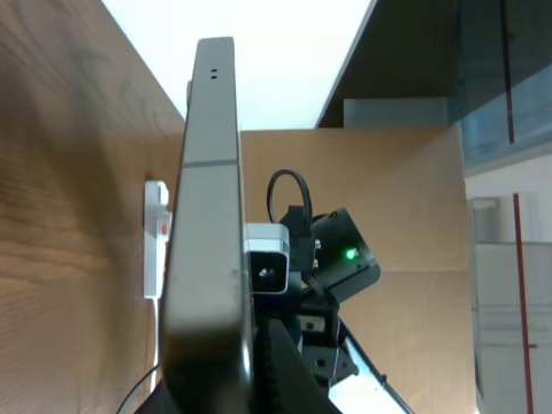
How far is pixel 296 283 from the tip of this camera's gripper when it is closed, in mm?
165

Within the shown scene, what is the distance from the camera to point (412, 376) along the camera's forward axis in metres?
1.023

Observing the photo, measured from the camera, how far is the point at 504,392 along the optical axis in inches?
116.91

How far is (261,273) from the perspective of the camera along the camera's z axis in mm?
226

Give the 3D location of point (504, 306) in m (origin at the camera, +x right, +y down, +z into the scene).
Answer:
(1.774, 0.778, 3.040)

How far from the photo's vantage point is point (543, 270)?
3061 mm

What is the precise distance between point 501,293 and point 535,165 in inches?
41.99

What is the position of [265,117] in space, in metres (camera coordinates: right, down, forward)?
(-0.031, -0.232, 0.977)

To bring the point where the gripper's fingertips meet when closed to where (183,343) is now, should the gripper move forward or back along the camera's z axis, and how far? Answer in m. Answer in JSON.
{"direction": "back", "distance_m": 0.040}

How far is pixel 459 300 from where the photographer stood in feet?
3.438

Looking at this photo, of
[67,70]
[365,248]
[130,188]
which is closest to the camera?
[365,248]

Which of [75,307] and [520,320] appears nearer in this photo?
[75,307]

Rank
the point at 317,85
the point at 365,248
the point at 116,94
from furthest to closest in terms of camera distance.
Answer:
the point at 317,85 → the point at 116,94 → the point at 365,248

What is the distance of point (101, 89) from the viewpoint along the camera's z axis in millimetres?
470

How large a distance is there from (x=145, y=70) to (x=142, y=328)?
0.449 metres

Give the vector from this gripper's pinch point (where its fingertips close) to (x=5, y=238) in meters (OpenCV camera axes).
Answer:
(-0.210, -0.008, 0.189)

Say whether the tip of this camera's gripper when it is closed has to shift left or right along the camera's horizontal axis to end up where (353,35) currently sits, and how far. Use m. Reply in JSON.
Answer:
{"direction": "right", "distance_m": 0.127}

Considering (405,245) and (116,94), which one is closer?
(116,94)

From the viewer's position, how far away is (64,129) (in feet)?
1.239

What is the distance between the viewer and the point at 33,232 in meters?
0.322

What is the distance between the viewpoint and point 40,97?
0.333m

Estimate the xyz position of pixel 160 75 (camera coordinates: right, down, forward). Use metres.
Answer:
(-0.222, -0.252, 0.699)

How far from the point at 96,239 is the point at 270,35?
0.394 meters

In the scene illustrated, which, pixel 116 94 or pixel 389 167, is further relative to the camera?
pixel 389 167

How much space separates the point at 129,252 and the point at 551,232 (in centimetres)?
344.2

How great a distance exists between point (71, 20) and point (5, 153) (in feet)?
0.632

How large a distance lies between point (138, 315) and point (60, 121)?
355 mm
